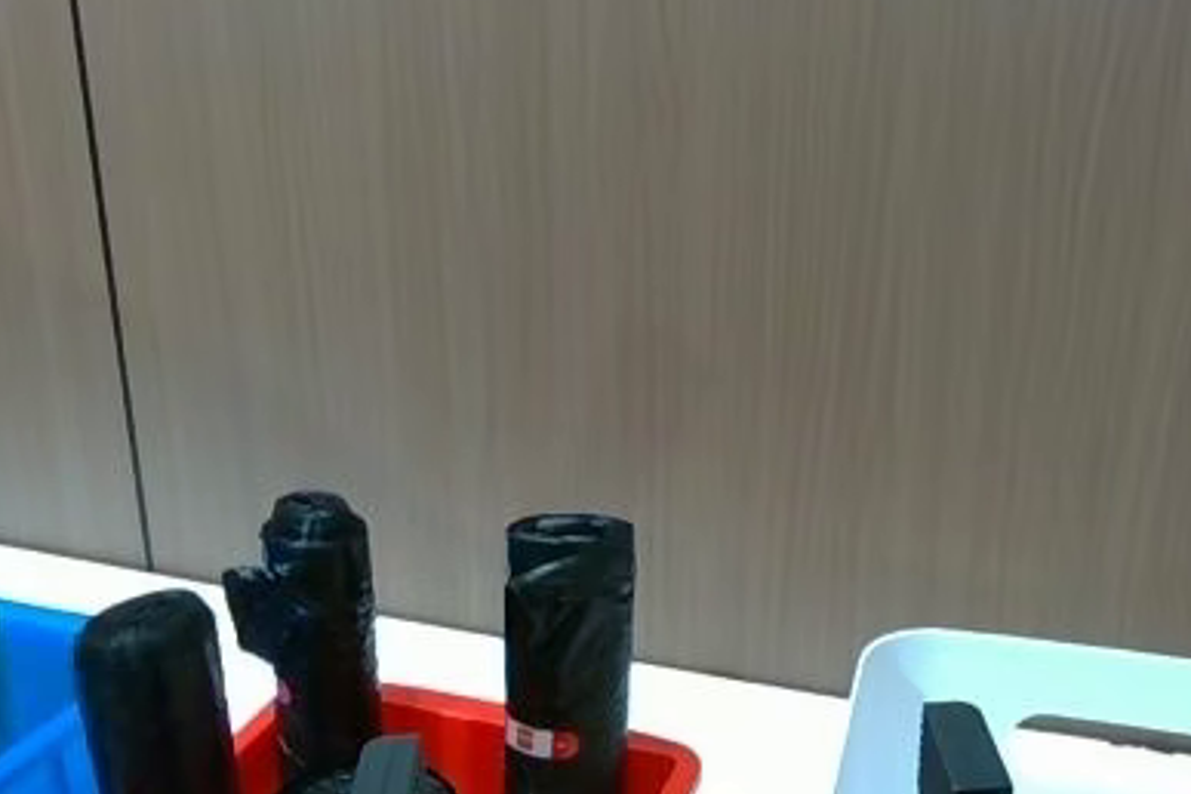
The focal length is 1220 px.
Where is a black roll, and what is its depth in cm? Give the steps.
Location: (567, 604)
Opposite edges: (509, 737), (623, 737)
Span in pixels = 623 - 509 = 114 px
Physical span ≈ 4.1 cm
Distance from the camera = focal length × physical span / span in pixels = 1220 × 4.1 / 114 = 43.9 cm
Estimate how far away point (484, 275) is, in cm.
62.0
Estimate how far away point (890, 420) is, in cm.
57.6
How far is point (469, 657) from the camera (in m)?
0.665
